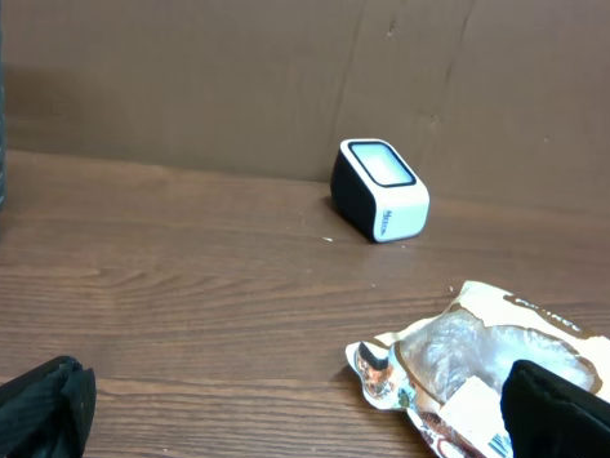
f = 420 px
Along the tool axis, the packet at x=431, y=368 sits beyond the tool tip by 6 inches.
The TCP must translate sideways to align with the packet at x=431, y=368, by 4 inches to the right.
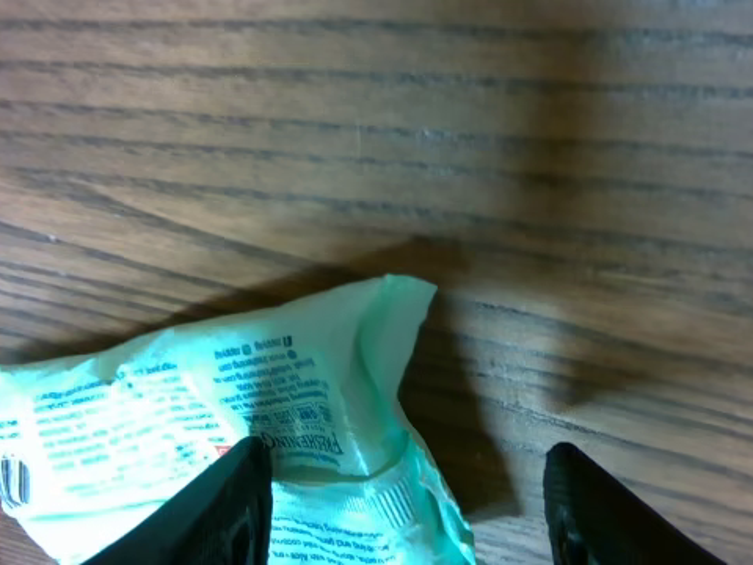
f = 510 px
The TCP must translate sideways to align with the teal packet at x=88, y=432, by 3 inches to the left.
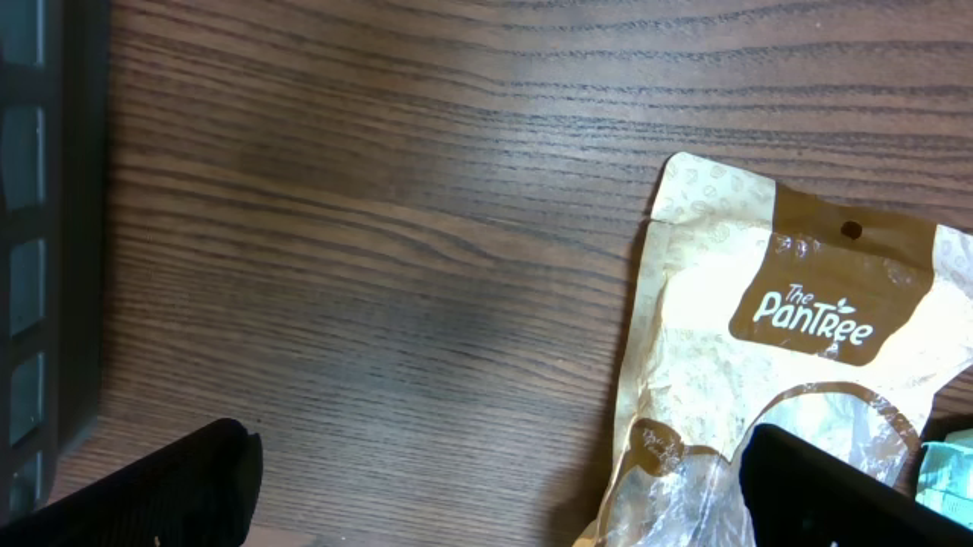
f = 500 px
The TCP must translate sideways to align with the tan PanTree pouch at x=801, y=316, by 5 inches to the right.
